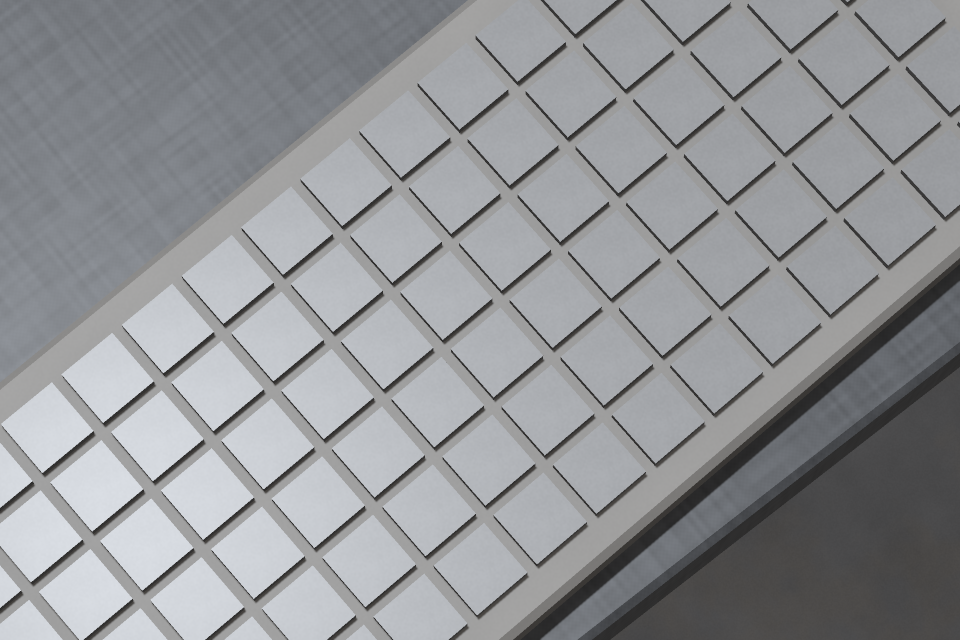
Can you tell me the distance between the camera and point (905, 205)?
933 mm

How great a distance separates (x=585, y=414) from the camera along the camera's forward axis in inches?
36.23

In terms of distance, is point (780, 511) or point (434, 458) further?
point (780, 511)

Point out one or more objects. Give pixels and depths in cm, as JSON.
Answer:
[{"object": "keyboard", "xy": [483, 322], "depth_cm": 92.6}]

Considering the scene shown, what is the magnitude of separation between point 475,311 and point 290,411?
0.168 ft

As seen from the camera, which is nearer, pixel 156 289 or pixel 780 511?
pixel 156 289

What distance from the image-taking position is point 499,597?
911mm

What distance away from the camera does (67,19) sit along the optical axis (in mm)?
963

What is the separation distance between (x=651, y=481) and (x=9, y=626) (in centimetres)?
15.8

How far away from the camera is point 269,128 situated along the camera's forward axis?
3.135ft

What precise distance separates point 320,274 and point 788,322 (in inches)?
4.53

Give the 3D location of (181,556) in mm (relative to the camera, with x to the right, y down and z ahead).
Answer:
(-72, 57, 912)

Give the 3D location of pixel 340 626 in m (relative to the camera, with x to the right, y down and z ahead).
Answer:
(-0.033, 0.073, 0.908)

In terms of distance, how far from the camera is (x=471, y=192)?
0.934 meters

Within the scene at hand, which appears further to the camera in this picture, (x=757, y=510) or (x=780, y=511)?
(x=780, y=511)

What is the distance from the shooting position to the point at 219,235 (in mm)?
934

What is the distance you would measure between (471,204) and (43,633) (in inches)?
5.82

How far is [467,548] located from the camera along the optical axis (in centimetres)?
91.2
